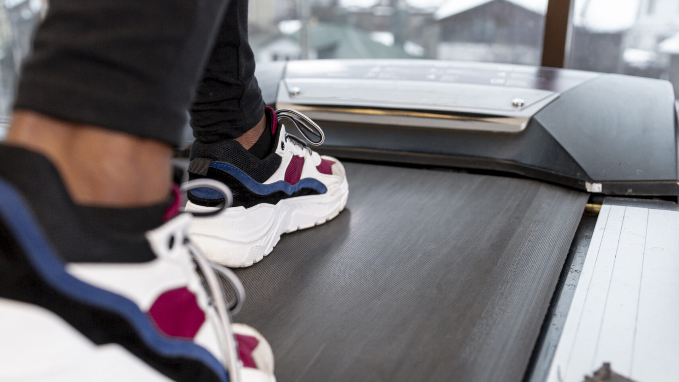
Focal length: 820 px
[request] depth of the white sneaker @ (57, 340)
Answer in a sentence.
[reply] Along the camera's viewing axis, the white sneaker @ (57, 340) is 0.460 m out.
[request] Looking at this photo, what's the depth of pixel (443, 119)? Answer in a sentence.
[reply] Pixel (443, 119) appears at a camera distance of 1.303 m.
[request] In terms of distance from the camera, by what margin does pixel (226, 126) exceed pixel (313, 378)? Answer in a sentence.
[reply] Relative to pixel (313, 378), pixel (226, 126) is further back by 0.207 m.
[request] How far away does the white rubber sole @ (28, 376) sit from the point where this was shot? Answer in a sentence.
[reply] The range from the camera to the white rubber sole @ (28, 376) is 0.444 m.
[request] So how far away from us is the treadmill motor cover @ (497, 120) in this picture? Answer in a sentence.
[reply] In this image, the depth of the treadmill motor cover @ (497, 120) is roughly 1.251 m.
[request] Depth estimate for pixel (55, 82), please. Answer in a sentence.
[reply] Pixel (55, 82) lies at roughly 0.450 m from the camera.
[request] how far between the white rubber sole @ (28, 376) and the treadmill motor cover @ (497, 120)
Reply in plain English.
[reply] Straight-line distance, the white rubber sole @ (28, 376) to the treadmill motor cover @ (497, 120): 0.967 m.
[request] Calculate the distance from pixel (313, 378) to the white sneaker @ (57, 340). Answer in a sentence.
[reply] Pixel (313, 378) and the white sneaker @ (57, 340) sit about 0.271 m from each other.
